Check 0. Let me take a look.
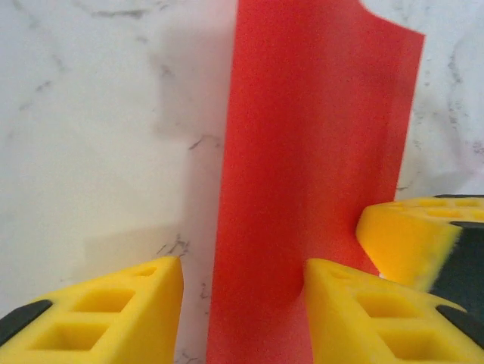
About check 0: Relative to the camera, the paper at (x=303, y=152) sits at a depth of 10.6 cm.
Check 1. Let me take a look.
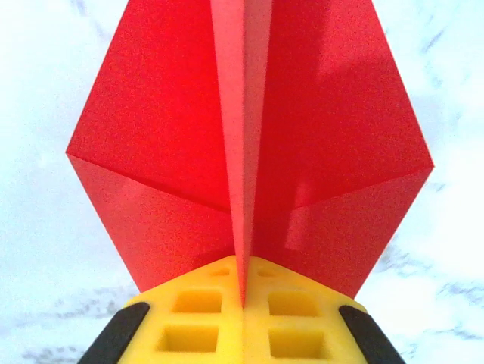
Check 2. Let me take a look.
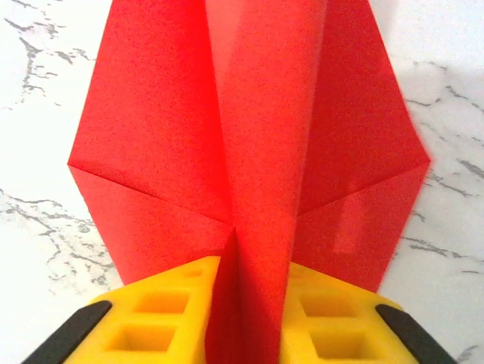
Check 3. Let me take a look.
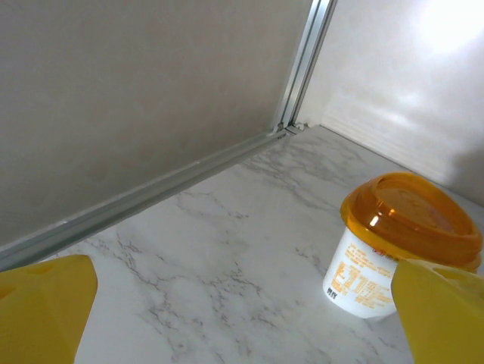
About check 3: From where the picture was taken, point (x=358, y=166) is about 49.1 cm away.
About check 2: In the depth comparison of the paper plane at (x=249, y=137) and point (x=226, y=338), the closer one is the paper plane at (x=249, y=137).
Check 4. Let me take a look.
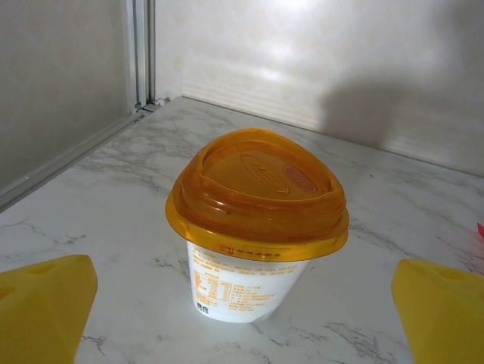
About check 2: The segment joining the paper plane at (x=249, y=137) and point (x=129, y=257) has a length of 5.8 cm.
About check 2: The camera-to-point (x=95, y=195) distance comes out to 9.1 cm.
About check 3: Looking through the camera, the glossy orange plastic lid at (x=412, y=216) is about 20.4 cm away.
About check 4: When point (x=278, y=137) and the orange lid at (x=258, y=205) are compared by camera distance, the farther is point (x=278, y=137).
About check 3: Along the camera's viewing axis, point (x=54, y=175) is 29.3 cm out.
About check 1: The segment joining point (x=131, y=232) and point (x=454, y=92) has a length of 14.8 cm.
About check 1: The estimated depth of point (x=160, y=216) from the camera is 9.3 cm.
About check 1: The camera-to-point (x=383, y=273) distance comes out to 13.5 cm.
